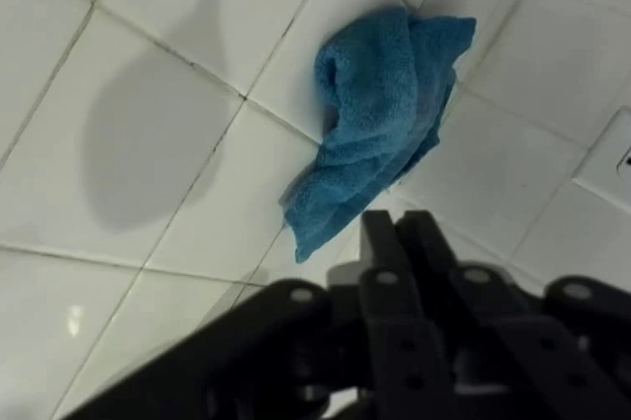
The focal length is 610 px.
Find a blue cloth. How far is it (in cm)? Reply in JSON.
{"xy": [378, 113], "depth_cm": 37.3}
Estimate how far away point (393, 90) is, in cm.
37.2
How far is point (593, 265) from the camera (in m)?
0.455
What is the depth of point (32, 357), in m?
0.321
